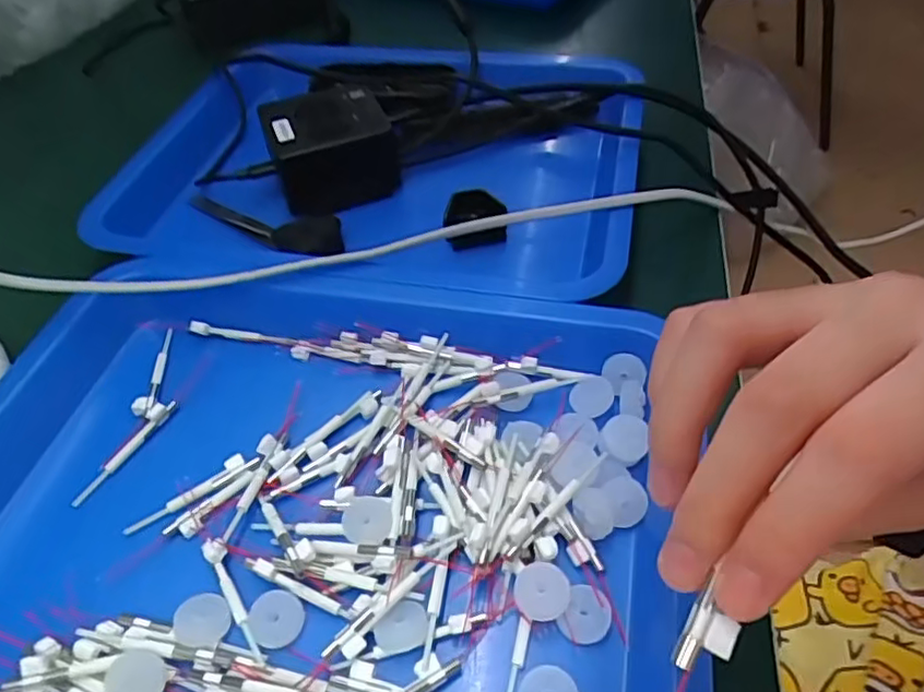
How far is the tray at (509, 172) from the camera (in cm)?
42.9
